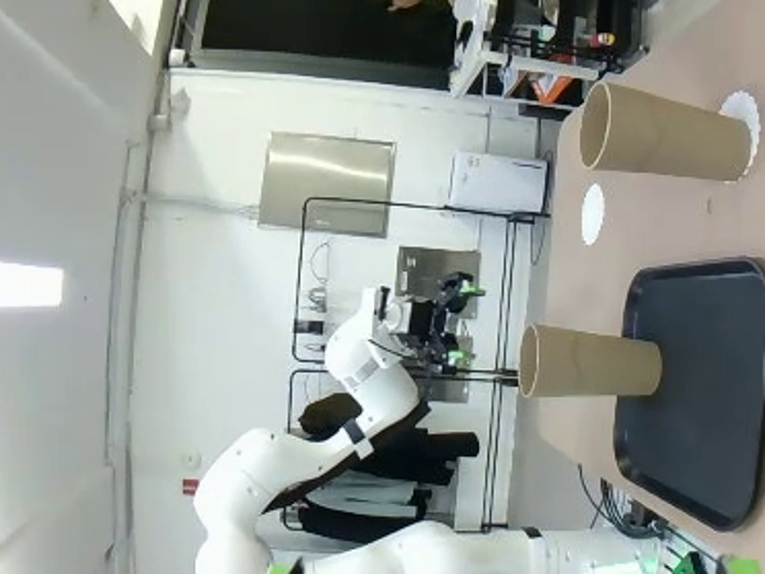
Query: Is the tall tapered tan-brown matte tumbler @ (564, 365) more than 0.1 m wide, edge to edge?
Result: no
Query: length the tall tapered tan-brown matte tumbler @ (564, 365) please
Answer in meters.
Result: That's around 0.167 m.
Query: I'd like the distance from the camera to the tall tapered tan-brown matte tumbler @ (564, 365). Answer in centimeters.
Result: It's about 81.9 cm away.
